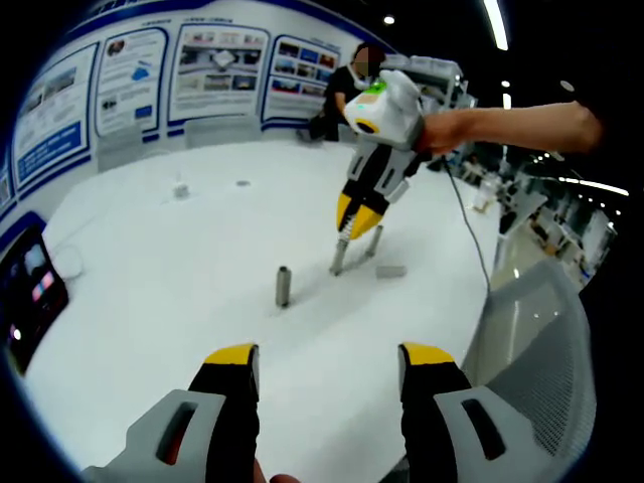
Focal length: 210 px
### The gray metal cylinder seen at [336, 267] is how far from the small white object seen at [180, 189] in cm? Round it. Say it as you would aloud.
thirty-eight centimetres

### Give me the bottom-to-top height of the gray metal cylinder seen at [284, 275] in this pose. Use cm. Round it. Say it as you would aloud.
six centimetres

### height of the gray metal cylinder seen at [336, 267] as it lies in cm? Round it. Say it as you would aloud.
six centimetres

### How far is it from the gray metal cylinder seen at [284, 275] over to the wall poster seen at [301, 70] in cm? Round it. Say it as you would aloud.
two hundred sixty-three centimetres

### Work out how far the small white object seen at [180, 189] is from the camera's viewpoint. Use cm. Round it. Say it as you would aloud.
thirty-eight centimetres

